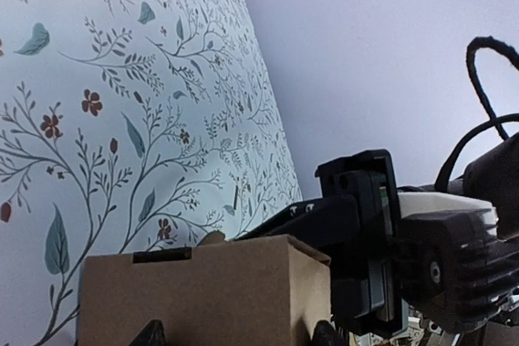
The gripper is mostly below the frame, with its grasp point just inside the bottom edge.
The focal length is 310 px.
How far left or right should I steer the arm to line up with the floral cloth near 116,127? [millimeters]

Close to 76 millimeters to the left.

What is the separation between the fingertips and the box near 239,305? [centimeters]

My estimate: 1.1 centimeters.

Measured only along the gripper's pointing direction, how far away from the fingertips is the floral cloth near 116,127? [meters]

Looks like 0.115 meters.

